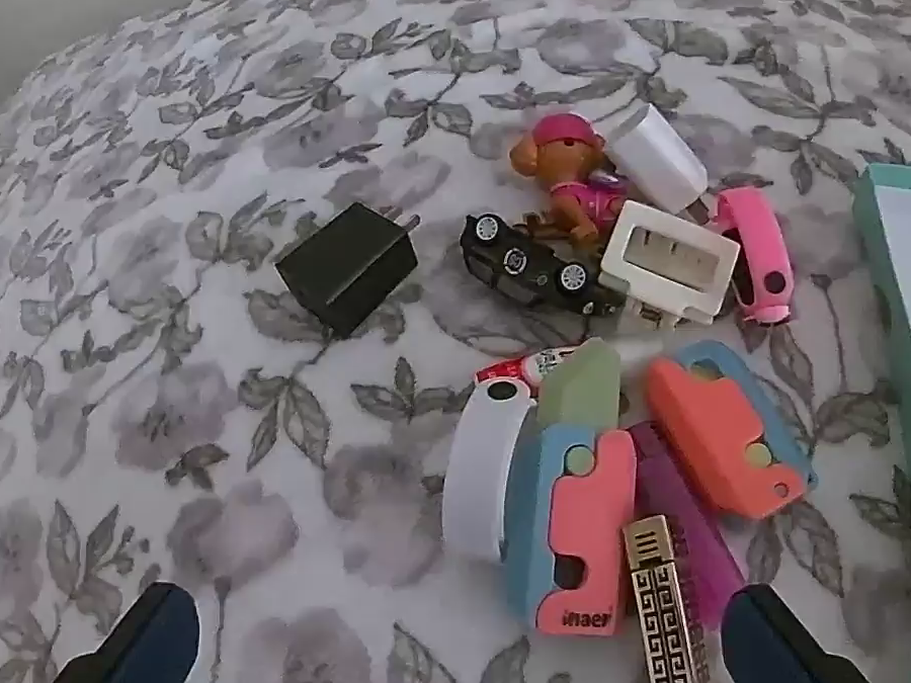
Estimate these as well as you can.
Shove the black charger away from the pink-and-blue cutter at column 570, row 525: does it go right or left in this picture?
left

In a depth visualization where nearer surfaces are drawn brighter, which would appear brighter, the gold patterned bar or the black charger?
the gold patterned bar

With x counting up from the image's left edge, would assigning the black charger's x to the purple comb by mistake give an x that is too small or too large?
too small

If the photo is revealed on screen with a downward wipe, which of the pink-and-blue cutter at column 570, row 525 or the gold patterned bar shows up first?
the pink-and-blue cutter

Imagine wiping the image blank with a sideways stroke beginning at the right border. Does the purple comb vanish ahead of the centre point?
yes

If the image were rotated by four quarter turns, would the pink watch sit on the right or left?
right

